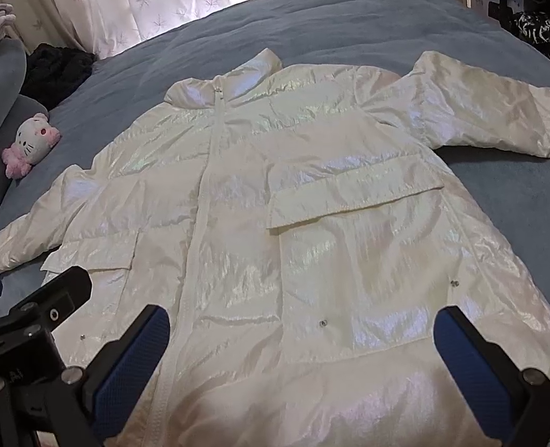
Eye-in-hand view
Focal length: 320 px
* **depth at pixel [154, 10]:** 1.128 metres
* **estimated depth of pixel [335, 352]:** 0.196 metres
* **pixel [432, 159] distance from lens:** 0.295 metres
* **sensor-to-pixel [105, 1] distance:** 1.040 metres
